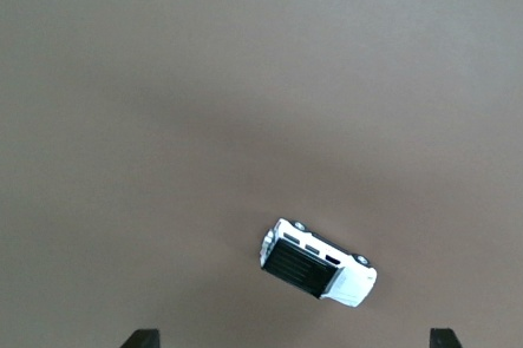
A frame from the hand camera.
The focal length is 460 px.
How wide is the white jeep toy seen at (295, 255), so I know how far to open the claw?
Options: 3.2cm | 5.9cm
5.9cm
How much does the white jeep toy seen at (295, 255) measure along its longest side?
Options: 69.0cm | 12.7cm | 39.2cm | 22.3cm
12.7cm
